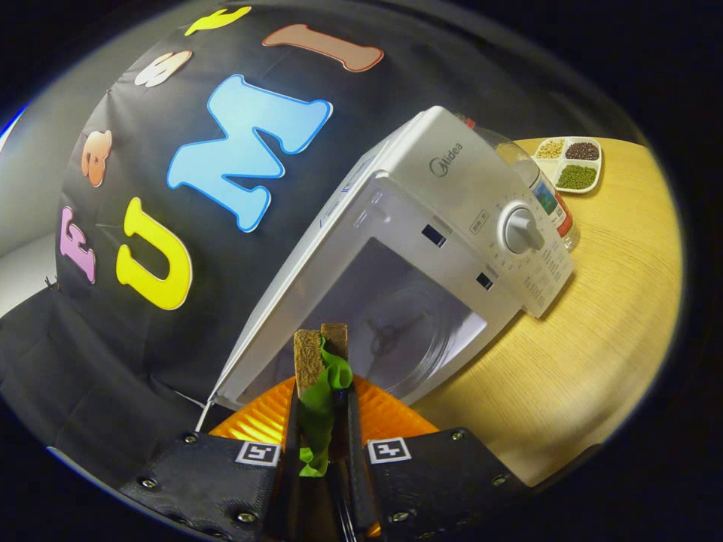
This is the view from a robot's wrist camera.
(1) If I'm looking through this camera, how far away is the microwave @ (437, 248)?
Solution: roughly 18.1cm
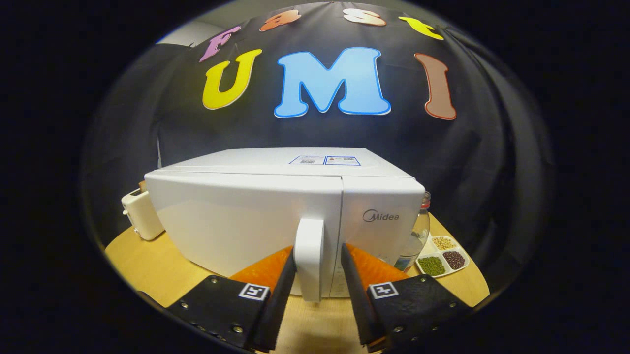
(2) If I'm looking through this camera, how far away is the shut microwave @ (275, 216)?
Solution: roughly 12.2cm
